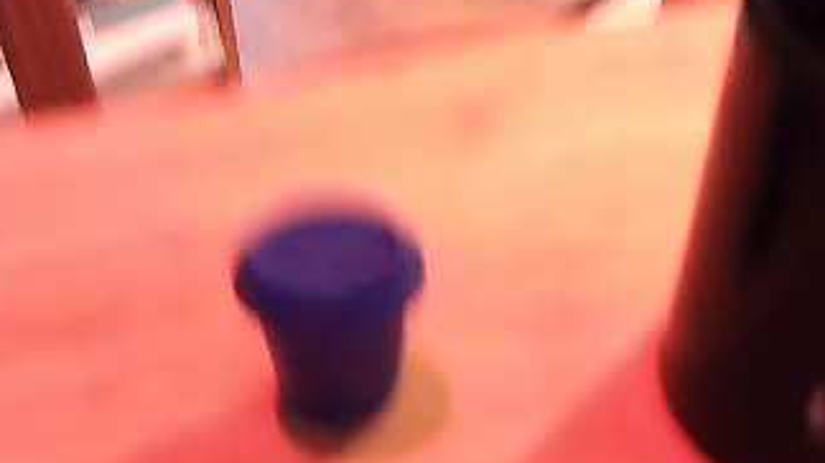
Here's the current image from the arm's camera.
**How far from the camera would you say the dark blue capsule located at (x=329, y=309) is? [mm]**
Around 210mm.

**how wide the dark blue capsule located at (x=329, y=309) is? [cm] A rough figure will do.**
Maybe 3cm.

